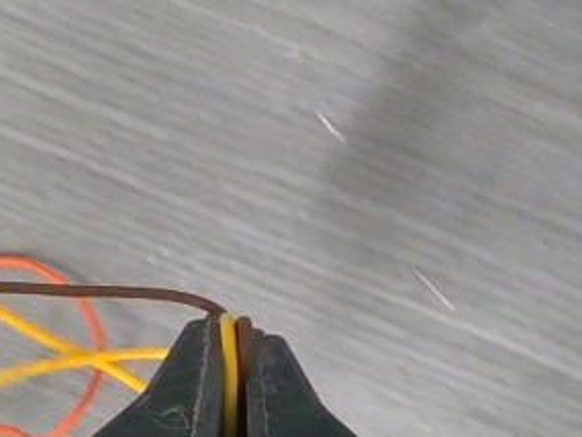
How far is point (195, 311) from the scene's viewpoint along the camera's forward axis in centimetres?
22.6

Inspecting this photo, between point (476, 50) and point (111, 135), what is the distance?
9.0 cm

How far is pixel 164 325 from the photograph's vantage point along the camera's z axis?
0.748 ft

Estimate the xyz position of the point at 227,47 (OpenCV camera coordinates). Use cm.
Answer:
(-1.5, -4.0, 21.0)

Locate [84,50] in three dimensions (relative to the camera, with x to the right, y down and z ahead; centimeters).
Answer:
(-5.0, -4.1, 21.4)

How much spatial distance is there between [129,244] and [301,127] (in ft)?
0.174

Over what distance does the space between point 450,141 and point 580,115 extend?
1.16 inches

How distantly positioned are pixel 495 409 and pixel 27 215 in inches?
5.07

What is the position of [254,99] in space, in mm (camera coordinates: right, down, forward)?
(-9, -28, 212)

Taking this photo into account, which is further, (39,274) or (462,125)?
(39,274)

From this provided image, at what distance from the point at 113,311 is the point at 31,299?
2.3 centimetres

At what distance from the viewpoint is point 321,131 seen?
21.1 centimetres

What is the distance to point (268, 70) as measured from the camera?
0.210m

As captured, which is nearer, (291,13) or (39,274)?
(291,13)

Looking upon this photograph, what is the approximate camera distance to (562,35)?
0.200m

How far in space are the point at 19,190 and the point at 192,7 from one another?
6.5 centimetres

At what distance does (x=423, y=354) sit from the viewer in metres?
0.221

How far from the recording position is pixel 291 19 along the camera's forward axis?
20.7cm

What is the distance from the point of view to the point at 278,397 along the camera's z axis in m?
0.109

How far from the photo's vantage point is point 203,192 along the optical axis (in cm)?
21.9
